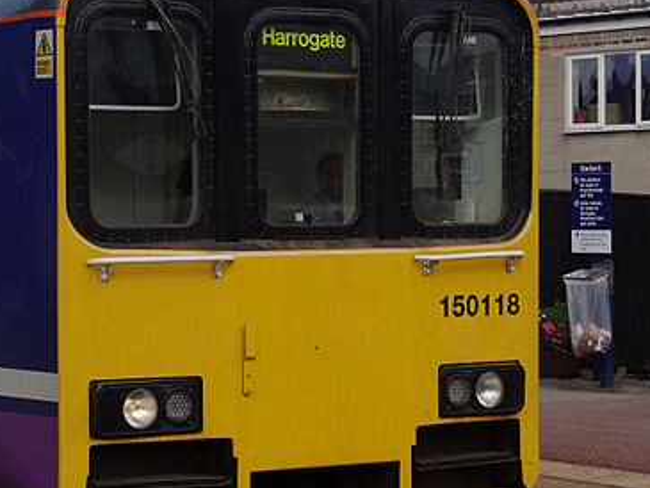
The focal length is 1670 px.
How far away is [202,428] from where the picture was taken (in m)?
6.39

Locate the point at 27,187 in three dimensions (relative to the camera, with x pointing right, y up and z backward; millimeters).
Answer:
(-1121, 213, -6242)

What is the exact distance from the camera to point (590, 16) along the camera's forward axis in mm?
23958

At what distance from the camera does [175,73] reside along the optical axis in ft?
21.4

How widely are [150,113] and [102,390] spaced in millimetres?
1114

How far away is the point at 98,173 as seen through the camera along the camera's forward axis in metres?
6.32

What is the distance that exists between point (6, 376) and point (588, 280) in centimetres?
1028

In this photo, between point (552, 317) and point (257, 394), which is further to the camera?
point (552, 317)

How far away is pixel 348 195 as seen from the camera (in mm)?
6938

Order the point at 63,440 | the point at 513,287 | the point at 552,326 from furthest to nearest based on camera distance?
the point at 552,326
the point at 513,287
the point at 63,440

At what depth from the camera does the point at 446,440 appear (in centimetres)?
719

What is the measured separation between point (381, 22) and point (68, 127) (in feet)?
5.03

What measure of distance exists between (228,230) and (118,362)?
0.74 m

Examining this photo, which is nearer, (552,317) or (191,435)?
(191,435)

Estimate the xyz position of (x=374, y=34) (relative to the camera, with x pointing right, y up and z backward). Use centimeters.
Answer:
(20, 87, -700)

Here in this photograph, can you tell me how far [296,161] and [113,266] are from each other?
1.01m

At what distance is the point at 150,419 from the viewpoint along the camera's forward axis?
6.29 m

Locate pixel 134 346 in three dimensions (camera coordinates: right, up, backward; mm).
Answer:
(-719, -386, -6265)

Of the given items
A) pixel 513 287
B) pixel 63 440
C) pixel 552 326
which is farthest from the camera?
pixel 552 326

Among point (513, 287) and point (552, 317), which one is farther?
point (552, 317)

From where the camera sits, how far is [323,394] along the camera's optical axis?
6.67 metres

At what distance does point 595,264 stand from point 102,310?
1072 centimetres

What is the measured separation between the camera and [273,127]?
675 centimetres
